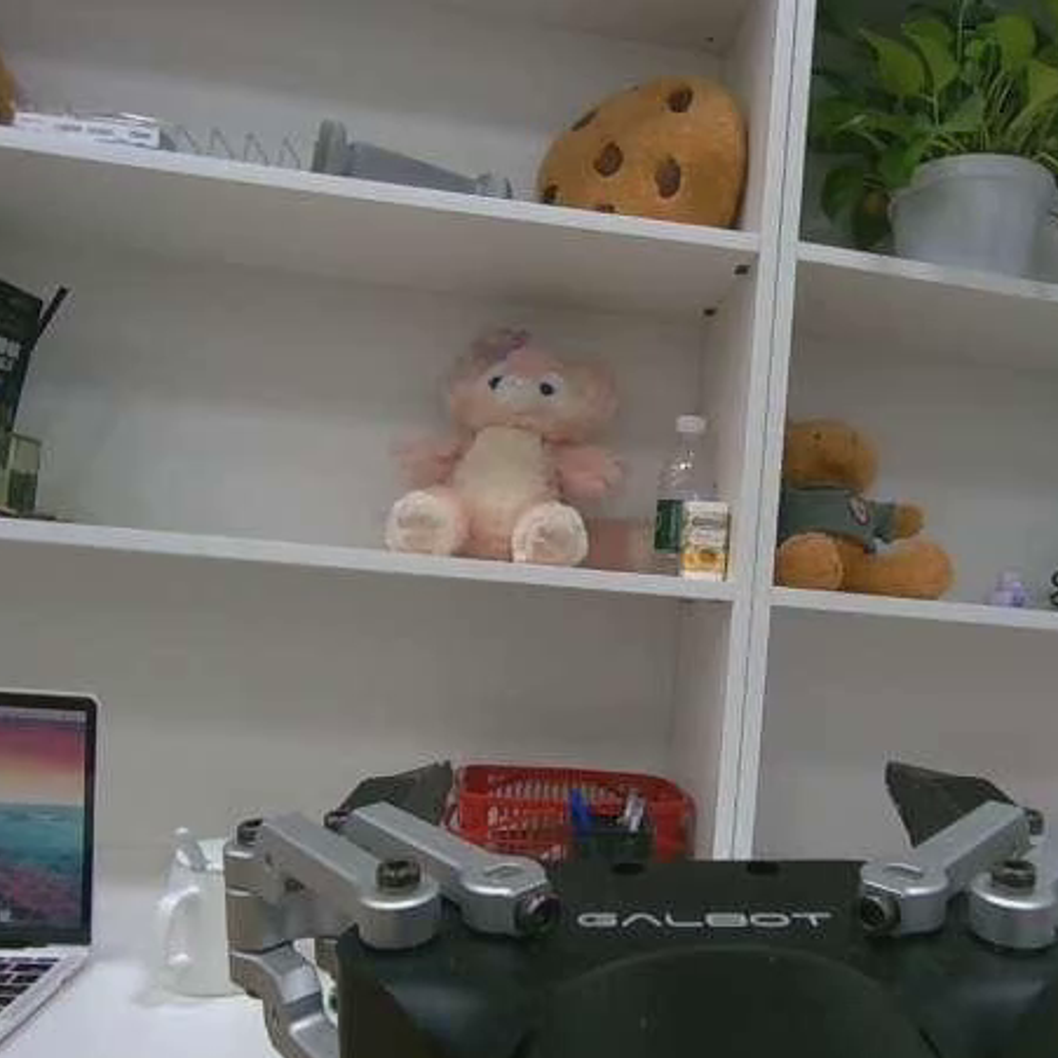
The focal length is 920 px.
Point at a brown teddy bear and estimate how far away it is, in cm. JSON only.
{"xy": [838, 533], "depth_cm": 101.5}
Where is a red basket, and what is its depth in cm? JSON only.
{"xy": [510, 808], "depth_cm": 90.1}
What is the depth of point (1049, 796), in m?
1.190
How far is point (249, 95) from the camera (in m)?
1.052
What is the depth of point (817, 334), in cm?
112.5
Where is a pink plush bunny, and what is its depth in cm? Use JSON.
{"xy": [493, 486], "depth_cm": 95.0}
